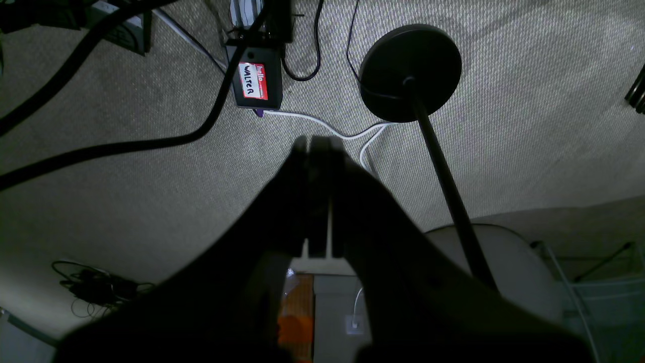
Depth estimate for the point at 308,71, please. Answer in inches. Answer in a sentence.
The camera's distance to the point at 308,71 comes out to 18.4 inches.
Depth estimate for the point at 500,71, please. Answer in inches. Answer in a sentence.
The camera's distance to the point at 500,71 comes out to 17.9 inches.
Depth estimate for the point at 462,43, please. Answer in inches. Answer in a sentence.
The camera's distance to the point at 462,43 comes out to 16.7 inches.
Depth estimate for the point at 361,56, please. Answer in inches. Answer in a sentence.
The camera's distance to the point at 361,56 comes out to 17.5 inches.
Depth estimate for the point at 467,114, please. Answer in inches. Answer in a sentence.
The camera's distance to the point at 467,114 comes out to 20.1 inches.
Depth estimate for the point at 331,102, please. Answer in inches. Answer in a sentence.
The camera's distance to the point at 331,102 comes out to 19.9 inches.
